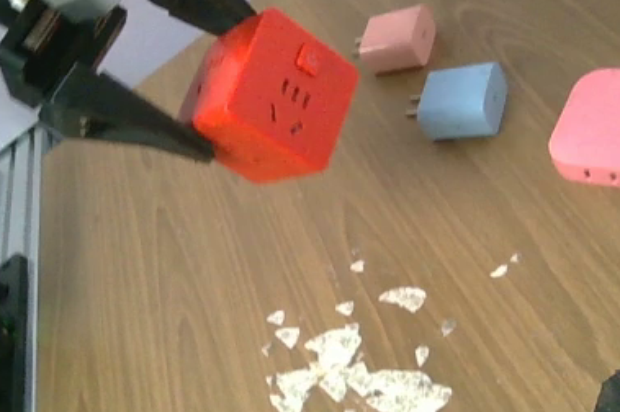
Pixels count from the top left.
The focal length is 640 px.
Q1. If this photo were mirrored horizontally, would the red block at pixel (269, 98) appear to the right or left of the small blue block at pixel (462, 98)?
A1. right

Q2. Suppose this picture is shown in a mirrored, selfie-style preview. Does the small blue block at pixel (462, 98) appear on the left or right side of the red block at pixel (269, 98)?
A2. left

